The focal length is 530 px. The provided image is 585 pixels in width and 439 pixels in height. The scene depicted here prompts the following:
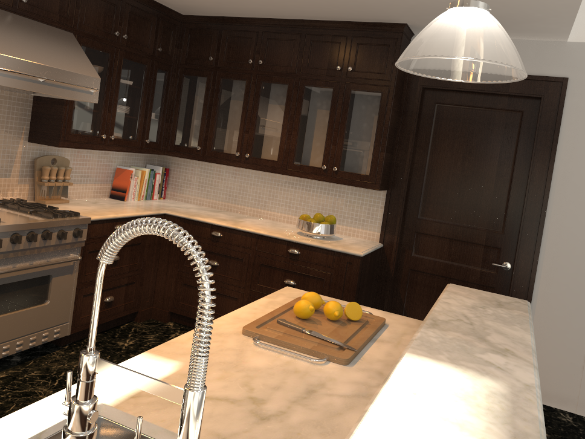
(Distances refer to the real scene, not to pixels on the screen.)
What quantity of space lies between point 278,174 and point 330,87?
0.94 meters

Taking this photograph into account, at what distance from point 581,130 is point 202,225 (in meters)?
2.89

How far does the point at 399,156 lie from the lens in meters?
4.23

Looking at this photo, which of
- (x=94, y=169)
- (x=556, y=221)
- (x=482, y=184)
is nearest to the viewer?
(x=556, y=221)

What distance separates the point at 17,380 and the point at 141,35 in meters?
2.63

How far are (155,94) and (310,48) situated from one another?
4.54 ft

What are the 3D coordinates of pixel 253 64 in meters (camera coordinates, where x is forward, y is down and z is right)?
(4.35, -1.29, -0.32)

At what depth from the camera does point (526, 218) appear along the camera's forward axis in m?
3.92

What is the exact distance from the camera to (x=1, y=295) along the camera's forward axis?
3.11m

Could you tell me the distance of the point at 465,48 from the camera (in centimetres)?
118

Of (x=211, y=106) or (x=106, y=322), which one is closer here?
(x=106, y=322)

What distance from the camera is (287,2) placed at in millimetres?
3699

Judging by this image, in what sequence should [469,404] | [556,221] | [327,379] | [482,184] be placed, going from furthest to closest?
[482,184], [556,221], [327,379], [469,404]

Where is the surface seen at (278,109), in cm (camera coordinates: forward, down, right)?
(430, -90, -12)

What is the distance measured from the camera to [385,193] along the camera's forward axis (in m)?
4.31

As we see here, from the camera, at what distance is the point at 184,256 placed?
4.37 metres

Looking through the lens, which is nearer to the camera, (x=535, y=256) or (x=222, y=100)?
(x=535, y=256)

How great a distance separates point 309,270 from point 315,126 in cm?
113

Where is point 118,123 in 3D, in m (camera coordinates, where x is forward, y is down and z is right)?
(4.14, -0.75, -1.37)

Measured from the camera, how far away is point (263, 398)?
142cm

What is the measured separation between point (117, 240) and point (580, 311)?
388 centimetres

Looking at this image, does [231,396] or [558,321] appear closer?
[231,396]

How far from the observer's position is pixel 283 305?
2180 mm
